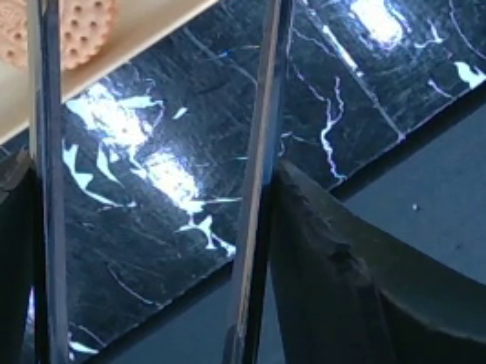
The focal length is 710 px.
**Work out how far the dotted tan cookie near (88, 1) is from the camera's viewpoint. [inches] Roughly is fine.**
9 inches, roughly.

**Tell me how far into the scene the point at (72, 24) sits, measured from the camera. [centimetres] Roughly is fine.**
Roughly 23 centimetres.

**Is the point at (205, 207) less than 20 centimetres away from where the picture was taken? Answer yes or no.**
no

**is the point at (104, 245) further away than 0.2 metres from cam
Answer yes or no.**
yes

